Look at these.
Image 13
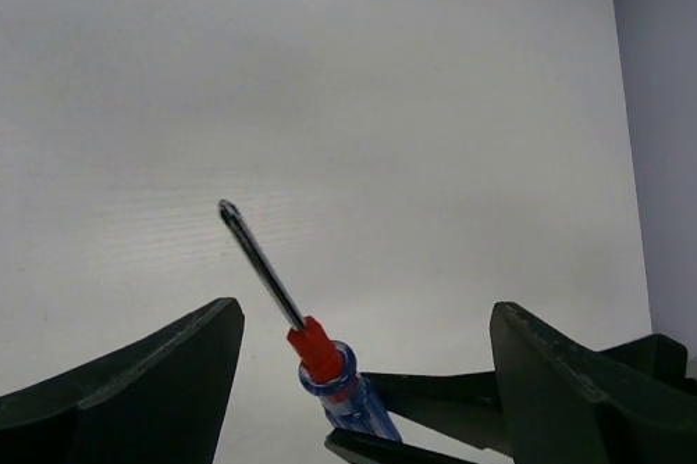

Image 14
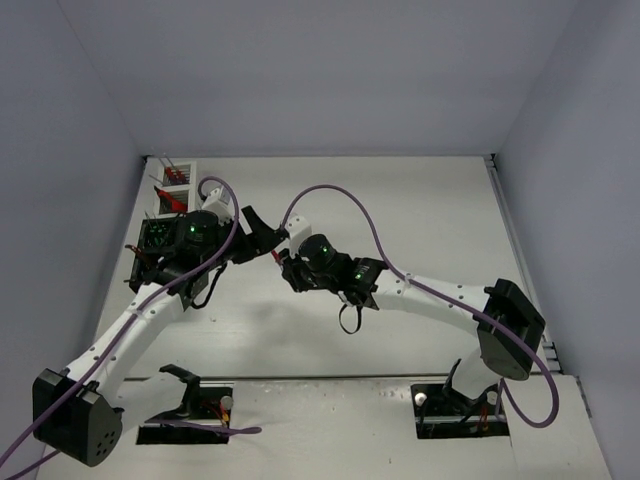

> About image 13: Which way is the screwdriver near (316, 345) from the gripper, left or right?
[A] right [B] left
[B] left
